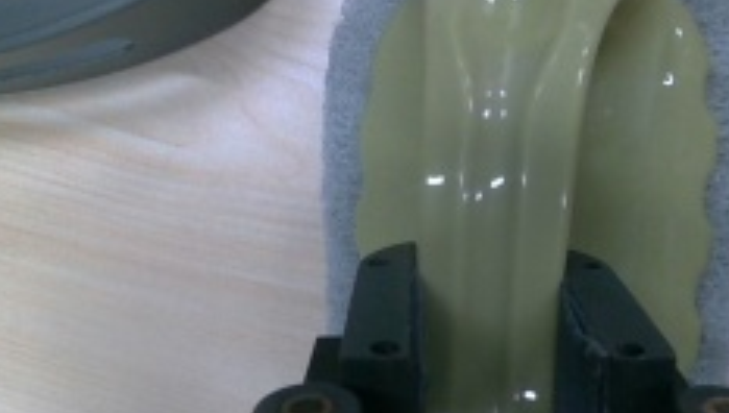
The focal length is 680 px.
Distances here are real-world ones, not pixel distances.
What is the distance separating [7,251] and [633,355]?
0.186 meters

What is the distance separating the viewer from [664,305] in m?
0.105

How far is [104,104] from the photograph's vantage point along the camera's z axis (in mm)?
197

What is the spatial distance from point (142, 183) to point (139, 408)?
66 millimetres

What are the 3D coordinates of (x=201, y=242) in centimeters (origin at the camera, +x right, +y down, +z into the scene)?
(-4.5, 1.0, 19.5)

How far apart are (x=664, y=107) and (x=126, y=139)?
14.6cm

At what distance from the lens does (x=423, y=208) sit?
99mm

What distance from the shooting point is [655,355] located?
0.073 m

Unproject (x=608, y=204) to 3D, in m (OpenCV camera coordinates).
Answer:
(0.039, 0.000, 0.105)

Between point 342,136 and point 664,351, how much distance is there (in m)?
0.078

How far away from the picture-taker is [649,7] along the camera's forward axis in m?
0.101

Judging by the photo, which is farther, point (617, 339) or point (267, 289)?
point (267, 289)

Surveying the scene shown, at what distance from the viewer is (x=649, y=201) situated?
10.4cm

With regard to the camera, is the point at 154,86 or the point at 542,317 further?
the point at 154,86

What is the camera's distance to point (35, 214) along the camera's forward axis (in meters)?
0.202

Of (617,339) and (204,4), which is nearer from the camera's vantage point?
(617,339)

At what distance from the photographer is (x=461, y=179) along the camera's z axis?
95mm
